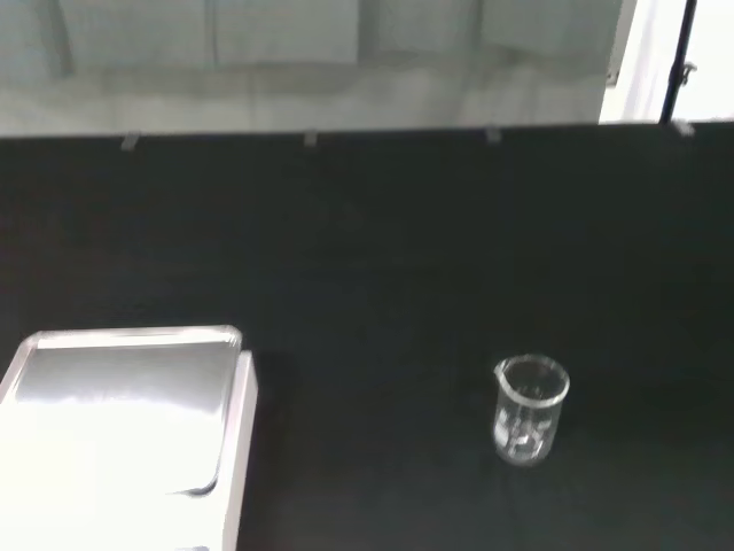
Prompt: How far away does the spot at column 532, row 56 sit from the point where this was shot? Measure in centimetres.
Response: Close to 125.3 cm.

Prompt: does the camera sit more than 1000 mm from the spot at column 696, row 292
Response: No

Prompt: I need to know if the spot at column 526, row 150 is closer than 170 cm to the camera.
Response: Yes

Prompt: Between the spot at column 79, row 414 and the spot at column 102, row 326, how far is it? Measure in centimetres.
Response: Estimated: 18.4 cm.

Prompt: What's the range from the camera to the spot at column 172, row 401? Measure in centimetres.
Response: I'd say 57.3 cm.

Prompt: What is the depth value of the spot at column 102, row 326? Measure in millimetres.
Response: The spot at column 102, row 326 sits about 731 mm away.

